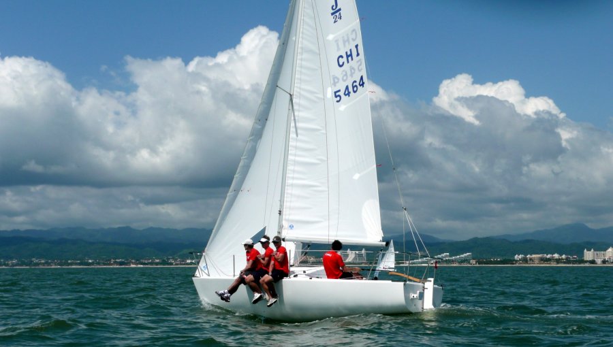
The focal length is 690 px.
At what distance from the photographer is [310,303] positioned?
1653cm

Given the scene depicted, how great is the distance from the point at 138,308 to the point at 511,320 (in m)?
11.6

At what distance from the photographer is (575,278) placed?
176 feet

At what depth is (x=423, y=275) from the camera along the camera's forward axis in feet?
59.9

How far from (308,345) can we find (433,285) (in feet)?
18.0

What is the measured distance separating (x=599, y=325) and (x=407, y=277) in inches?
196

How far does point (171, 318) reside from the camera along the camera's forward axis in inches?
756

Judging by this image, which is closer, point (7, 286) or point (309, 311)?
point (309, 311)

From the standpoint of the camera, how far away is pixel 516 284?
41.3 meters

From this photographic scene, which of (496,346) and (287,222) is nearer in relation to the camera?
(496,346)

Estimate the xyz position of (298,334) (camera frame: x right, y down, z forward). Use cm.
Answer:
(-17, 358, 1527)

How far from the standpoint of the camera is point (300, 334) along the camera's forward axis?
50.1ft

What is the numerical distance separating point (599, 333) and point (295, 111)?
31.3ft

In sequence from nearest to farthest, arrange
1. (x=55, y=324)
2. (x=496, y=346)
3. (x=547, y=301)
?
(x=496, y=346) → (x=55, y=324) → (x=547, y=301)

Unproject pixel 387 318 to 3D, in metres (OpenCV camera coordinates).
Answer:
(1.95, 3.51, 16.61)

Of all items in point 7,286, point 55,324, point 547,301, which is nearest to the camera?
point 55,324

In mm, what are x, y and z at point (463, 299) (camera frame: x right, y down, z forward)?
(6065, 4881, 26578)

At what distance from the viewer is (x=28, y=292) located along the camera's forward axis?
30109mm

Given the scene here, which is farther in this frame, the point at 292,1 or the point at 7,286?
the point at 7,286

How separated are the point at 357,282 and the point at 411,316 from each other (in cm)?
185

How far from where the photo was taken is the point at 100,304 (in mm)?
23500

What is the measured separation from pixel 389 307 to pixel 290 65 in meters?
7.63

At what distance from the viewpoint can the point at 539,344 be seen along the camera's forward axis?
47.3 ft
